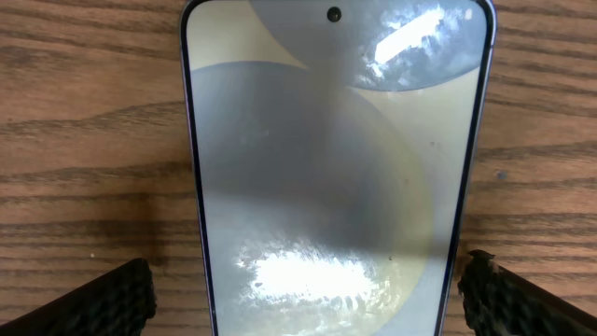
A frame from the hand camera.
Measure the spot at (490, 95) to the spot at (372, 229), straight line.
1. 6 millimeters
2. 50 millimeters
3. 12 millimeters
4. 25 millimeters

2. 50 millimeters

camera to the spot at (490, 95) distance pls
1. 176 millimeters
2. 83 millimeters
3. 371 millimeters
4. 784 millimeters

2. 83 millimeters

How much distance lies between the spot at (183, 75) and the spot at (122, 109), point to point? Report lengths in mm.

21 millimeters

The spot at (330, 20) — depth?
1. 165 millimeters
2. 77 millimeters

2. 77 millimeters

How far away from the viewer does the spot at (289, 40) sit?
1. 139 millimeters
2. 79 millimeters
3. 243 millimeters

2. 79 millimeters

Please tell me the depth of the spot at (183, 75) as seen from the camera.
1. 83 millimeters
2. 44 millimeters

1. 83 millimeters

Need depth of the spot at (236, 42) from the camera.
1. 80 millimeters
2. 51 millimeters
3. 195 millimeters
4. 125 millimeters

1. 80 millimeters

